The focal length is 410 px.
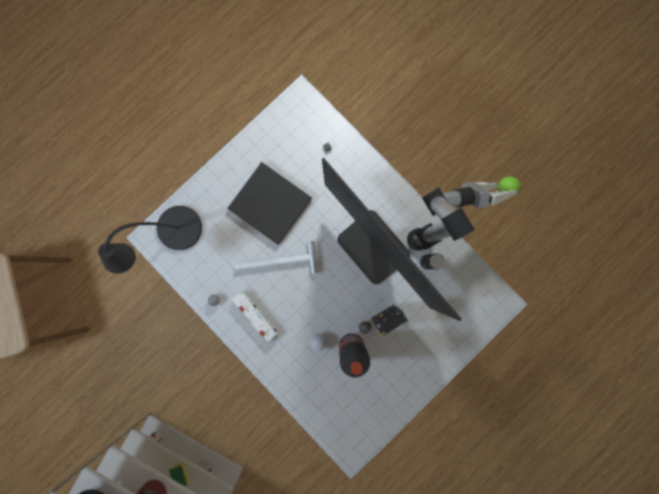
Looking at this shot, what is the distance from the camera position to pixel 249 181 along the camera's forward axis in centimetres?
140.5

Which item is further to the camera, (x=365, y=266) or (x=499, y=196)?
(x=365, y=266)

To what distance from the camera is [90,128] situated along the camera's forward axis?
2252mm

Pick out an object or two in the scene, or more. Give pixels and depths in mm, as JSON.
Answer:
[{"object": "box", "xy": [254, 316], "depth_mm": 1374}, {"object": "bottle", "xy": [354, 356], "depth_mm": 1131}, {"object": "monitor", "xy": [370, 254], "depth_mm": 1404}]

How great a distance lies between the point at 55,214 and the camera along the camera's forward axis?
223.1 centimetres

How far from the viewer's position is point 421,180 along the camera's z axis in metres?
2.215

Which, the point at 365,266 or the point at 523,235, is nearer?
the point at 365,266

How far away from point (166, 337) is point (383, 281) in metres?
1.360

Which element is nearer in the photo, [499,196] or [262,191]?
[499,196]

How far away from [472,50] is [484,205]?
4.762 feet

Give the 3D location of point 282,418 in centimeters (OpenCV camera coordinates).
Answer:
(-24.5, 89.6, 216.3)

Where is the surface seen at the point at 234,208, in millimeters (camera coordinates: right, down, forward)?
(-321, -132, 1401)

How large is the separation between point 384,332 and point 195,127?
5.362 feet

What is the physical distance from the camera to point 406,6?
2264mm

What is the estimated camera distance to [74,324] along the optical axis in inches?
86.65

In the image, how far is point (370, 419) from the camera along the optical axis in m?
1.387

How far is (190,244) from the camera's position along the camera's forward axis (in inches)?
55.34

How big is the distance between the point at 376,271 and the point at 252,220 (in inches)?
17.93
